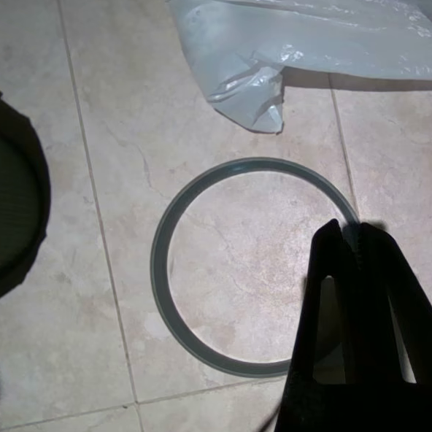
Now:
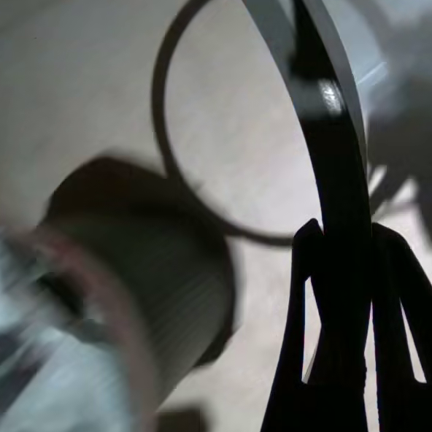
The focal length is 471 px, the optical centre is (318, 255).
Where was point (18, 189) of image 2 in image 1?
out of view
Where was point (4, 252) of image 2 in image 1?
out of view
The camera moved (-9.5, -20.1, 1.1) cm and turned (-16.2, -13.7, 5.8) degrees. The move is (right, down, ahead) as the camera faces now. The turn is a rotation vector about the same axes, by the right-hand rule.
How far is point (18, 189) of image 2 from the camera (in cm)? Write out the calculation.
Match in image 1: out of view, so can't triangulate
Depth ≈ 61.7 cm
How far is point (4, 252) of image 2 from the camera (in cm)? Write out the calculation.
Match in image 1: out of view, so can't triangulate
Depth ≈ 30.1 cm
